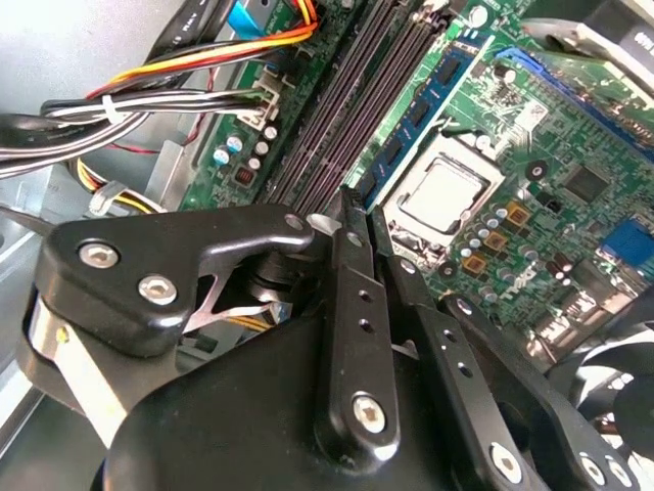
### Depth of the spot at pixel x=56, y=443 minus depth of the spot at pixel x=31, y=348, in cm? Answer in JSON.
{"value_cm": 11.7}

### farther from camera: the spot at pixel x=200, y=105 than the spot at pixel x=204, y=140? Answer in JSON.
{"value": false}

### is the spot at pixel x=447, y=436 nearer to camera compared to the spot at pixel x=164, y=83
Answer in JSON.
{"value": true}

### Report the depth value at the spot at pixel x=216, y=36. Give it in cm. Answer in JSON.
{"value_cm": 14.0}

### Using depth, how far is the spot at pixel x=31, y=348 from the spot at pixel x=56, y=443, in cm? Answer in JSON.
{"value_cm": 15.9}

